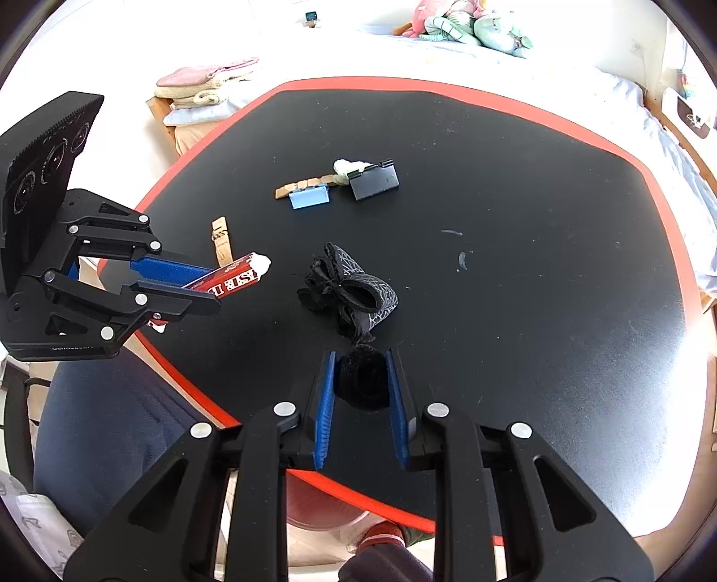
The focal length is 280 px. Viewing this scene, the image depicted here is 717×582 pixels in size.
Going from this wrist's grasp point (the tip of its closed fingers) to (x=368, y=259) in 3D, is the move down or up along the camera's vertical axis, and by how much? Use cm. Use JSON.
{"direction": "up", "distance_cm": 5.7}

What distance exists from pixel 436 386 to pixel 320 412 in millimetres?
84

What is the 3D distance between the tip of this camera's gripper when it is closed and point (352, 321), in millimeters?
23

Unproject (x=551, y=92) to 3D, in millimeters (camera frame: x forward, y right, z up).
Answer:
(471, 539, 551)

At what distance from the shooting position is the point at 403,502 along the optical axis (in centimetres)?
11.1

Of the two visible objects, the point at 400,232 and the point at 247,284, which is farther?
the point at 400,232

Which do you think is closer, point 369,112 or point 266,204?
point 266,204

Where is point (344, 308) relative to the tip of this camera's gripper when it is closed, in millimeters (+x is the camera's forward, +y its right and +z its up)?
(12, -8, 27)

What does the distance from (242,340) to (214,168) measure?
0.808 ft

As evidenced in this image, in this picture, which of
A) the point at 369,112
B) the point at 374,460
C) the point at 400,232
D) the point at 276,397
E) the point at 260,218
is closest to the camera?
the point at 374,460

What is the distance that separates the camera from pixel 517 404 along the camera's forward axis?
0.127m

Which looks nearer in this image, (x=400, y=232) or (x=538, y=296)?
(x=538, y=296)

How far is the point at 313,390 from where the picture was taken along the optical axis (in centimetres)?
8.9

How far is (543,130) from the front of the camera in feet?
0.841

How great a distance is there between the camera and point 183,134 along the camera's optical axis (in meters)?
0.724

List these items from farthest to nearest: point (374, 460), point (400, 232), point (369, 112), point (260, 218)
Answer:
point (369, 112)
point (260, 218)
point (400, 232)
point (374, 460)

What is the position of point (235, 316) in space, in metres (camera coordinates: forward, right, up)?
(0.180, -0.086, -0.018)

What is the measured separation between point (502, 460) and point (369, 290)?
0.099 m

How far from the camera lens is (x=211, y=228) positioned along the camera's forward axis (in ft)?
0.760

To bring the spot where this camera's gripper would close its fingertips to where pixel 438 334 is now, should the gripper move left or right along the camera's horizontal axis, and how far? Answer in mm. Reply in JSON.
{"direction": "right", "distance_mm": 45}

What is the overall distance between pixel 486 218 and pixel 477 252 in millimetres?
36

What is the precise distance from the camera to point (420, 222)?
7.82 inches

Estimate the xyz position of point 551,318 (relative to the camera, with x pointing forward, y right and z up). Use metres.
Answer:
(0.147, 0.126, -0.018)

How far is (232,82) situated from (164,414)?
2.751 ft

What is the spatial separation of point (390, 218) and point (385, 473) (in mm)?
172

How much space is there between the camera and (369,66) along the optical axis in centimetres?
60.4

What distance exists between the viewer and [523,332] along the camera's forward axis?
0.481 feet
